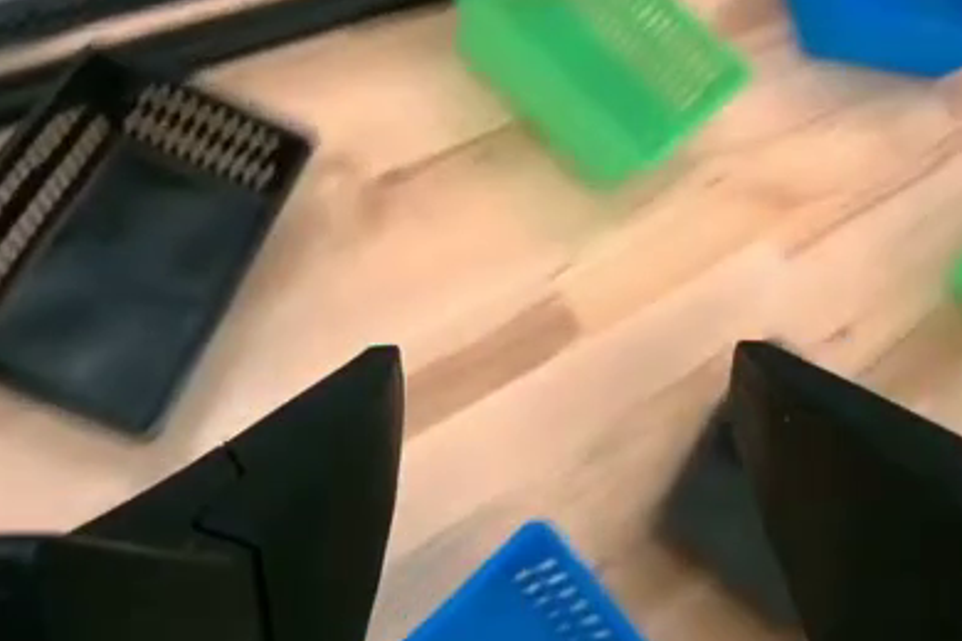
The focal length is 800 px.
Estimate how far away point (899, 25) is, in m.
0.54
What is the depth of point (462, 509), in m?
0.37
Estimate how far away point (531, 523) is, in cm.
31.9
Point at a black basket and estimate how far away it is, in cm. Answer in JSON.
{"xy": [92, 247], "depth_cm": 37.4}
